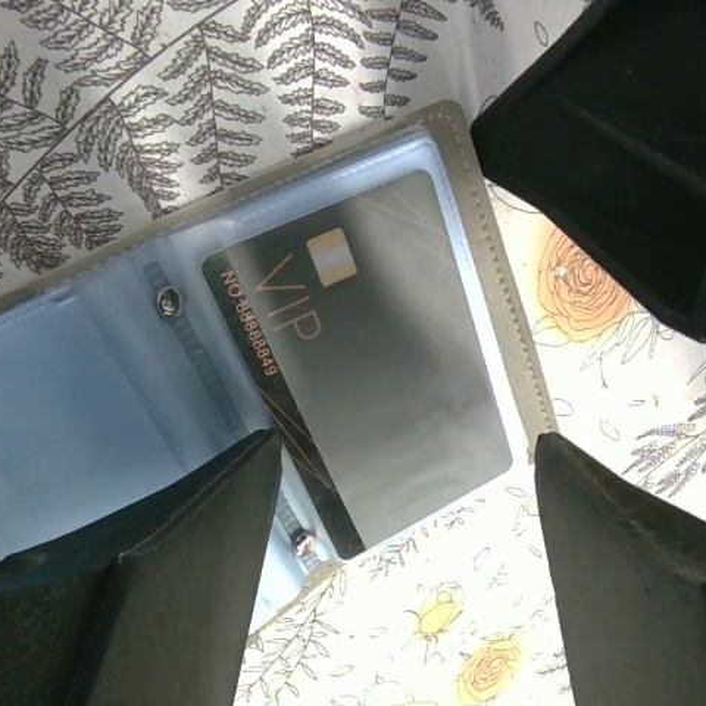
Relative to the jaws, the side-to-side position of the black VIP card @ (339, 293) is 1.6 cm to the left.
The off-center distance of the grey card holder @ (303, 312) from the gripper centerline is 2.3 cm to the left.
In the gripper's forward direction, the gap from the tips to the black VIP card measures 2.1 cm.
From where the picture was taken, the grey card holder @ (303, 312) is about 14.0 cm away.
